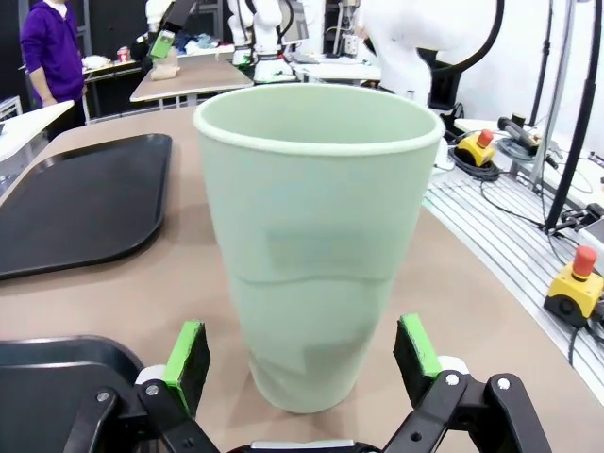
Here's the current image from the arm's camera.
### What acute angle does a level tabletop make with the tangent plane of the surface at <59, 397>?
0°

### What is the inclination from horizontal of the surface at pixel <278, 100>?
78°

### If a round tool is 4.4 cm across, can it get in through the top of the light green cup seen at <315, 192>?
yes

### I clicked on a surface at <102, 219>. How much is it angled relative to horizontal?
1°

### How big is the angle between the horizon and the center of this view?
34°

